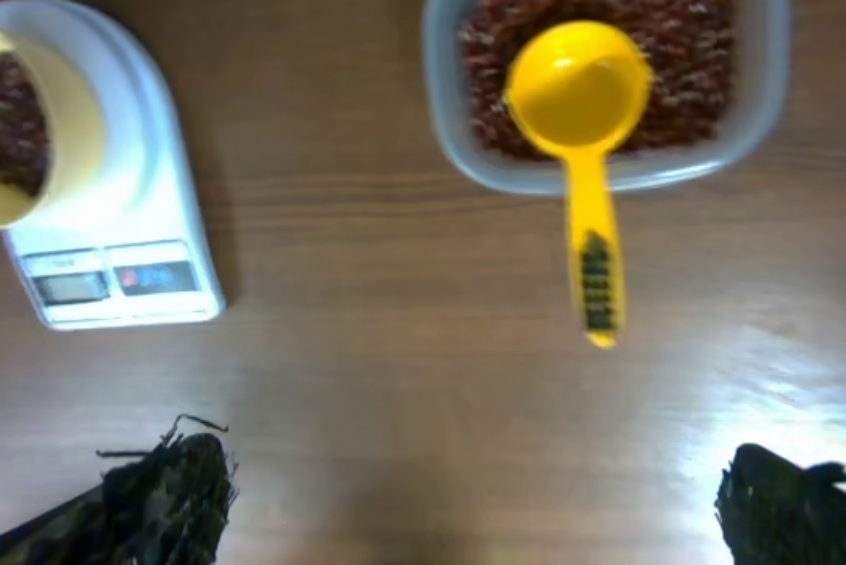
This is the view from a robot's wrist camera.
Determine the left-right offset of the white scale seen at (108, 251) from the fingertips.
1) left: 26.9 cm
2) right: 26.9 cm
1
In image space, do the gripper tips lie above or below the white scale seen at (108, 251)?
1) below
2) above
1
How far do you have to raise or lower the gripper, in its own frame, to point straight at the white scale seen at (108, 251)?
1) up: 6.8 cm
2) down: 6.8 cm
2
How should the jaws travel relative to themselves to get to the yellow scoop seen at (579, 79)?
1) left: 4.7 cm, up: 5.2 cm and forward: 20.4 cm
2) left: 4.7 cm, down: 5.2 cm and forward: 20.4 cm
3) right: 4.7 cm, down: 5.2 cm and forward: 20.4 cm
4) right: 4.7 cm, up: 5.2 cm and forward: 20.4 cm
4
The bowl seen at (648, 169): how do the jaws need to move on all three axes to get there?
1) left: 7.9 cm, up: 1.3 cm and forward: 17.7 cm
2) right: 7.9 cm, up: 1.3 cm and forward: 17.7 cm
2
